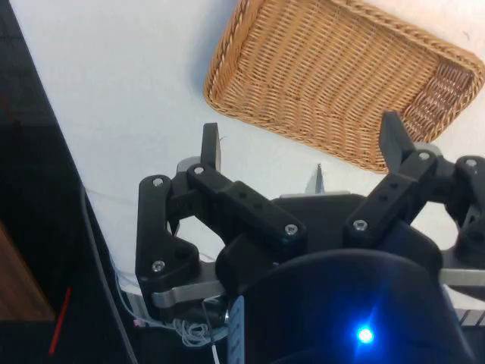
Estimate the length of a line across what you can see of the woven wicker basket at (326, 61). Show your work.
Real size ~ 29.7 cm
Edge pixels: (225, 31), (454, 120)
Apparent size = sqrt((454 - 225)**2 + (120 - 31)**2) = 246 px
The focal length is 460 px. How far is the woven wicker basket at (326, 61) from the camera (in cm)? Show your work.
Distance = focal length * real size / apparent size = 460 * 29.7 / 246 = 55.5 cm
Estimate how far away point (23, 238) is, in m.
1.423
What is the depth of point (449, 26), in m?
0.549
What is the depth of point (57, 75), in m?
0.605
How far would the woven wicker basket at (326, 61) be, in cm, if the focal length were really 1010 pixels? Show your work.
Distance = focal length * real size / apparent size = 1010 * 29.7 / 246 = 121.9 cm
